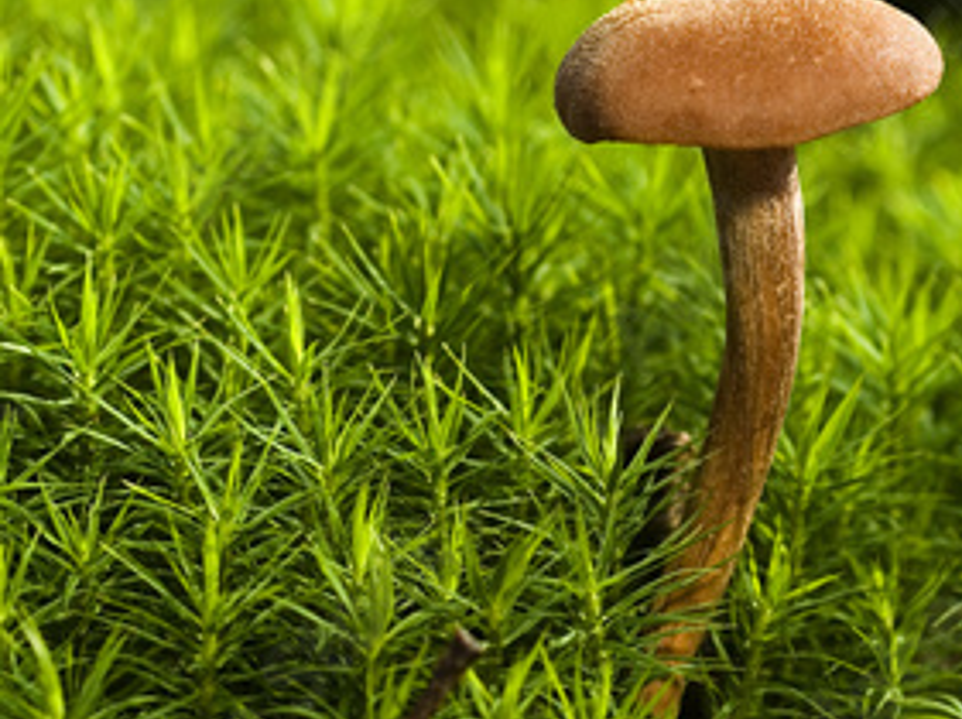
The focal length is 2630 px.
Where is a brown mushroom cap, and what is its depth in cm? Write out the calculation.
Position in the image: (744, 66)
Edge pixels: (559, 80), (939, 53)
Apparent span = √((939 − 559)² + (80 − 53)²) = 381 px
Physical span ≈ 3.1 cm
Distance from the camera = focal length × physical span ÷ apparent span = 2630 × 3.1 ÷ 381 = 21.4 cm
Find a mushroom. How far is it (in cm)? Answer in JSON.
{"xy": [748, 145], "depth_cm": 21.7}
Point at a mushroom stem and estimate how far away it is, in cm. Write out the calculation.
Position in the image: (741, 395)
Edge pixels: (672, 717), (782, 148)
Apparent span = √((782 − 672)² + (717 − 148)²) = 580 px
Physical span ≈ 5.3 cm
Distance from the camera = focal length × physical span ÷ apparent span = 2630 × 5.3 ÷ 580 = 24.0 cm
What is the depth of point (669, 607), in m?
0.244
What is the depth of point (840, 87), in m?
0.216
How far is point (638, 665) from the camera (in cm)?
23.3
